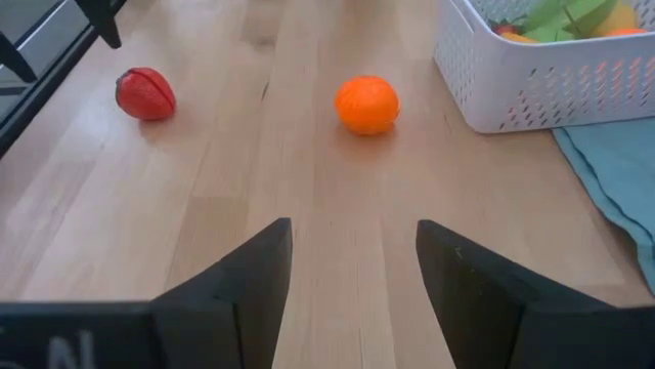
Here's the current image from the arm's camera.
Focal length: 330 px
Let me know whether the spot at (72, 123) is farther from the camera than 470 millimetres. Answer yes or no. no
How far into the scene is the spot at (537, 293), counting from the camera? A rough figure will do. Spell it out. sixty-one millimetres
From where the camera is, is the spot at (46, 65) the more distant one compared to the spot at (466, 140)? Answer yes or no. yes
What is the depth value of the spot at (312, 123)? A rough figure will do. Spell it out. two hundred ninety-five millimetres
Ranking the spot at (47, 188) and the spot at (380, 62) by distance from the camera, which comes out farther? the spot at (380, 62)
